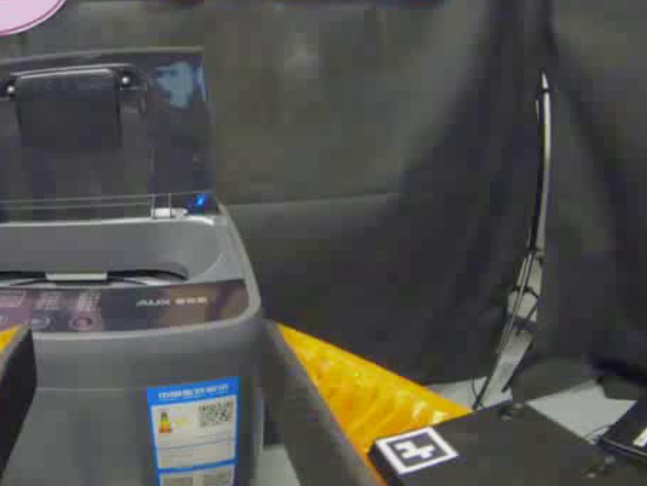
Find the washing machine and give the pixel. (x=89, y=363)
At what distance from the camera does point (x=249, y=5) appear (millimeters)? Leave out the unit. 638
